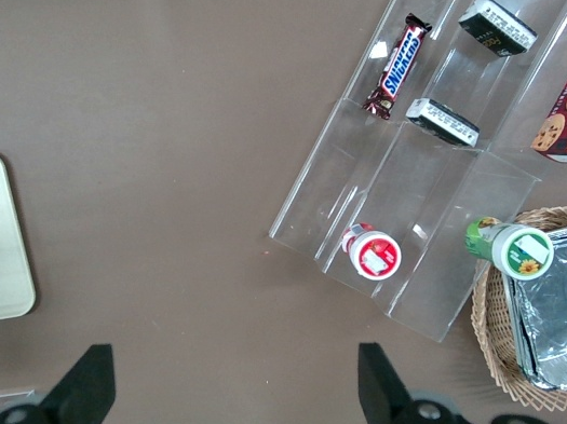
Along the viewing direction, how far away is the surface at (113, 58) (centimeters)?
57.9 centimeters.
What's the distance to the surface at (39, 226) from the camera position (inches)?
23.9 inches.
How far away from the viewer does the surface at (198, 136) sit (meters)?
0.602 meters.
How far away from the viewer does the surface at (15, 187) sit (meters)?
0.595 meters.
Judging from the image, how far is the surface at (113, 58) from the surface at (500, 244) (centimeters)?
52.9 centimeters.
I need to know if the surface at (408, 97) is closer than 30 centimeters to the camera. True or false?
False.
